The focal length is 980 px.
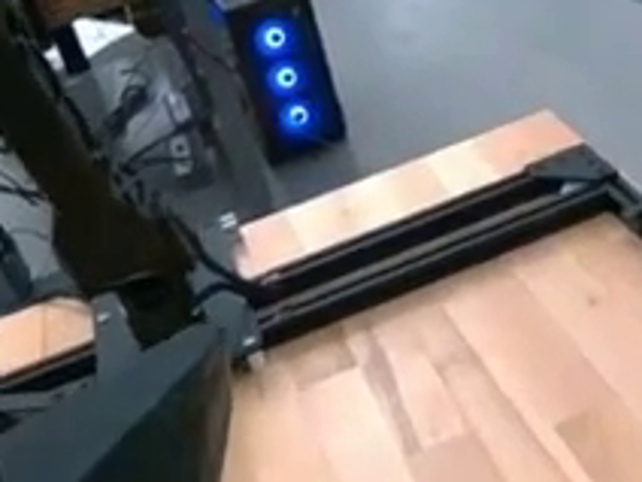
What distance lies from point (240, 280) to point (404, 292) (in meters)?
0.13

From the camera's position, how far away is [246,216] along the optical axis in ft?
7.86

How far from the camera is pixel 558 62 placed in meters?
2.88

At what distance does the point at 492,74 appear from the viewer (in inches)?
115.88

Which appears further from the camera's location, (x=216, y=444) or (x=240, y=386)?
(x=240, y=386)

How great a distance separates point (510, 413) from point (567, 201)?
0.22 metres

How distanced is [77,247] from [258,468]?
0.624ft

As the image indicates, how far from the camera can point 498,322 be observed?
0.72 meters

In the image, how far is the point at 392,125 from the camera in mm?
2840

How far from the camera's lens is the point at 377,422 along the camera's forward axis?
2.205 ft

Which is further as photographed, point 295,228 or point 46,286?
point 46,286

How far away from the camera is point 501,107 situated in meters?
2.75

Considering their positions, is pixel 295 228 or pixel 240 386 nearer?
pixel 240 386

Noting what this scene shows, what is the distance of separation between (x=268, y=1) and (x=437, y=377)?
2026 mm

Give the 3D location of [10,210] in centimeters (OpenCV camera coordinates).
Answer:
(-77.5, -8.0, 255.7)

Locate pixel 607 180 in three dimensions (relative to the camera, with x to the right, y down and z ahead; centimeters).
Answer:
(23.8, -5.0, 79.6)

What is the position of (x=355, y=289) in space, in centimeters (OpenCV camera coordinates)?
(2.9, 3.7, 77.8)

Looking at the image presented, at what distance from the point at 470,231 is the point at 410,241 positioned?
5.1cm

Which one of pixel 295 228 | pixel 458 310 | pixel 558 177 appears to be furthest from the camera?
pixel 295 228

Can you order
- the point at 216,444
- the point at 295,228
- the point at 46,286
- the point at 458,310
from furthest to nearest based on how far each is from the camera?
the point at 46,286, the point at 295,228, the point at 458,310, the point at 216,444

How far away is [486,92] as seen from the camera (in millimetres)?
2863

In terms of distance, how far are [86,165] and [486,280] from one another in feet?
1.04

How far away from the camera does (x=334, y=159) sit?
9.061 ft
